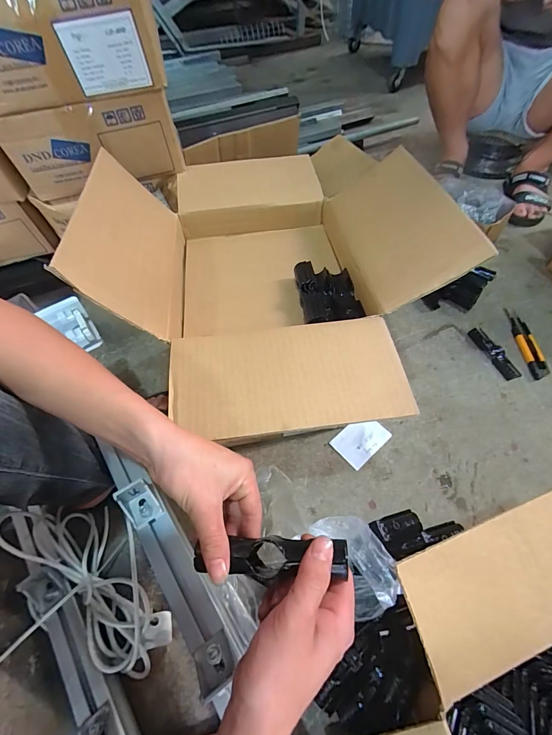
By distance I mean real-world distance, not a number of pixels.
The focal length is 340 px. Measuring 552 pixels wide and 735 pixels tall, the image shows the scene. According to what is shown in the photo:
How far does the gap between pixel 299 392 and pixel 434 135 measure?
1.406 metres

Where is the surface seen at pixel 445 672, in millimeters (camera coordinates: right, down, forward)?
(160, 288, 317)

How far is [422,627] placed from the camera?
320mm

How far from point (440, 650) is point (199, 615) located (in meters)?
0.240

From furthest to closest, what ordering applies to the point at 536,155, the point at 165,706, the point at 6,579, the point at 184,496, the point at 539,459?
1. the point at 536,155
2. the point at 539,459
3. the point at 6,579
4. the point at 165,706
5. the point at 184,496

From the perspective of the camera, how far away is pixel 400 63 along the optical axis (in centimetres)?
149.1

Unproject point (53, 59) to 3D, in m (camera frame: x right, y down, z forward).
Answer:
(-0.311, -0.433, 0.471)

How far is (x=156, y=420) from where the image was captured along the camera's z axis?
0.948 feet

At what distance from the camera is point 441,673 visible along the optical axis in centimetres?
31.6

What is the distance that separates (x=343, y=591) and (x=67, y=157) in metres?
0.743

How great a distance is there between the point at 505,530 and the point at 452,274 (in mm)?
287

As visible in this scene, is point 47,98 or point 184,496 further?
point 47,98

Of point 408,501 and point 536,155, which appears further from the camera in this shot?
point 536,155

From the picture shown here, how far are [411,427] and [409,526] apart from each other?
0.599 feet

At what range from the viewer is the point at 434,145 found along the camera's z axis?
1266 millimetres

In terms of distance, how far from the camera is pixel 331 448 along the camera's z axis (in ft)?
1.994

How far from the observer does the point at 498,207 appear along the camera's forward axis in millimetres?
823

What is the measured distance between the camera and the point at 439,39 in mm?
757

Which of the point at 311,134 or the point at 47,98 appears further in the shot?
the point at 311,134

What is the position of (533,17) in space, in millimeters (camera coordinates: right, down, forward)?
(604, -821, 785)

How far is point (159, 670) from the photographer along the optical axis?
440 millimetres

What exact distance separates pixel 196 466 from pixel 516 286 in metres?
0.889

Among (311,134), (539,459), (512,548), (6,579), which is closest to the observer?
(512,548)
